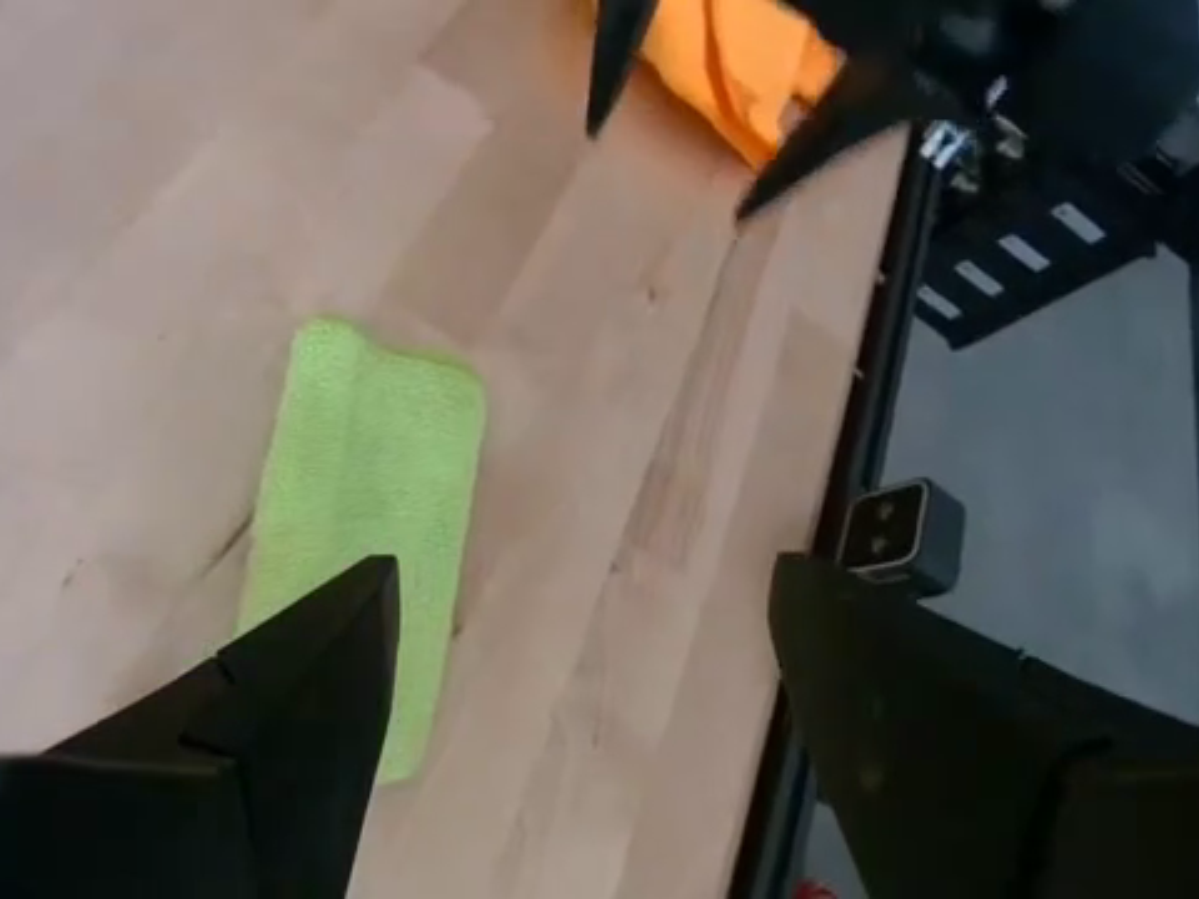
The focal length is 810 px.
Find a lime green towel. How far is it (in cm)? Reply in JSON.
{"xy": [365, 490], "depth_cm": 31.1}
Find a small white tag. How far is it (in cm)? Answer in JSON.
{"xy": [1022, 250], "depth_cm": 67.1}
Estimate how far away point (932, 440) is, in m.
1.743
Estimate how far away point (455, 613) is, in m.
0.310
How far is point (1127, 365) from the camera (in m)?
2.155
